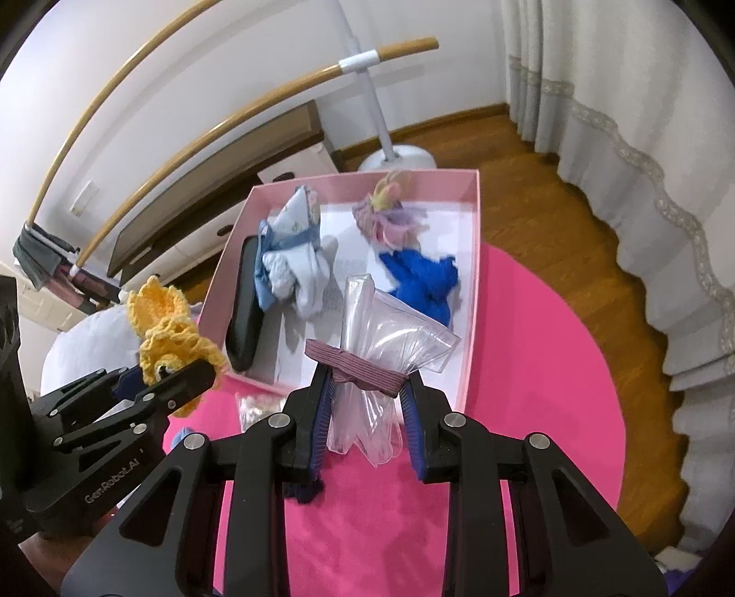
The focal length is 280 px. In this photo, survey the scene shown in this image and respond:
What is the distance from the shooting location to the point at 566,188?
97.0 centimetres

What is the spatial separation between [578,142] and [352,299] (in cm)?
118.4

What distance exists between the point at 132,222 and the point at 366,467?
1.804 meters

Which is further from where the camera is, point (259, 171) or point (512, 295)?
point (259, 171)

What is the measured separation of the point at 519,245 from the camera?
0.961 meters

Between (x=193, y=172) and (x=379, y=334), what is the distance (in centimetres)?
146.3

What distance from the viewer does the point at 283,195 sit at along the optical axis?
0.350 metres

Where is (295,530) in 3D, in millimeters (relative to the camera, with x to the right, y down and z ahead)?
(-69, 239, 210)

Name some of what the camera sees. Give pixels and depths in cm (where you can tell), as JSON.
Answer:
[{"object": "cotton swab pack", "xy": [257, 407], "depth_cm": 25.2}, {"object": "round pink table", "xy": [528, 349], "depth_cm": 21.8}, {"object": "pink box", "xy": [476, 257], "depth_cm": 24.3}, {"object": "mauve band", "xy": [366, 367]}]

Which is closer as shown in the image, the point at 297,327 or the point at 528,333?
the point at 528,333

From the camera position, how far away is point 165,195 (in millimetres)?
1156

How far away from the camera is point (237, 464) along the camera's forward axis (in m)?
0.056

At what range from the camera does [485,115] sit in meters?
1.262

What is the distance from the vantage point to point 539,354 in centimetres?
21.3

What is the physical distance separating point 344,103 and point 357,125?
152mm

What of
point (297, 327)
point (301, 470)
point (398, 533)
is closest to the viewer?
point (301, 470)

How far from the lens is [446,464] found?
64mm

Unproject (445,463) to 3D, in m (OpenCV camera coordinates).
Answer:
(0.022, 0.045, 0.064)
